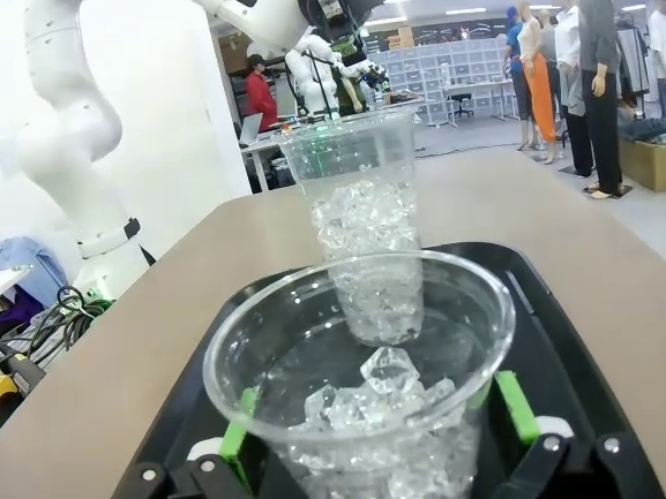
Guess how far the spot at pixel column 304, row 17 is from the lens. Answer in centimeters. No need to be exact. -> 58 centimeters.
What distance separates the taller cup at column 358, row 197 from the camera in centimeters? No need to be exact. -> 23 centimeters.
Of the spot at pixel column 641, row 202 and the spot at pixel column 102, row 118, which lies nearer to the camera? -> The spot at pixel column 102, row 118.
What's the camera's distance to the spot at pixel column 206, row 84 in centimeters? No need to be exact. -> 159 centimeters.
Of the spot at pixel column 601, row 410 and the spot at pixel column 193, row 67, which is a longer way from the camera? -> The spot at pixel column 193, row 67.
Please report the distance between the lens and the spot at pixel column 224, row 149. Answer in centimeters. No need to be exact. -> 175 centimeters.
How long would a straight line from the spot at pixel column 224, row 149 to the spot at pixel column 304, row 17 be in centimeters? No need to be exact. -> 124 centimeters.
